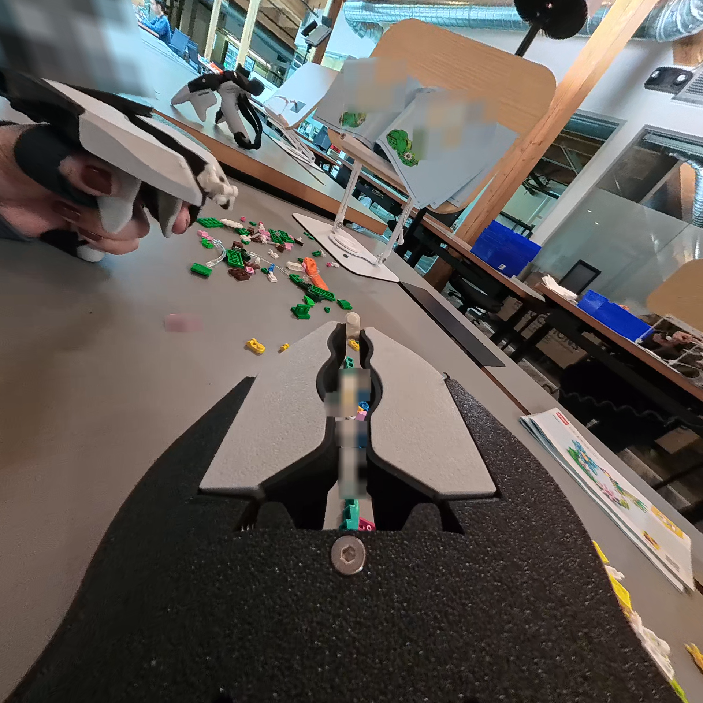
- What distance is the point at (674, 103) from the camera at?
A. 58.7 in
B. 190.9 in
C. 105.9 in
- C
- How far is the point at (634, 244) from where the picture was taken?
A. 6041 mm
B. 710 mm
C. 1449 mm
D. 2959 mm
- D
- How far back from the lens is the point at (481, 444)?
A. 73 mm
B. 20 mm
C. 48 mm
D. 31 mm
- A
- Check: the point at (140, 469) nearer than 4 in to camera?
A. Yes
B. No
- B
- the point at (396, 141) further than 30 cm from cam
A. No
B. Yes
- B
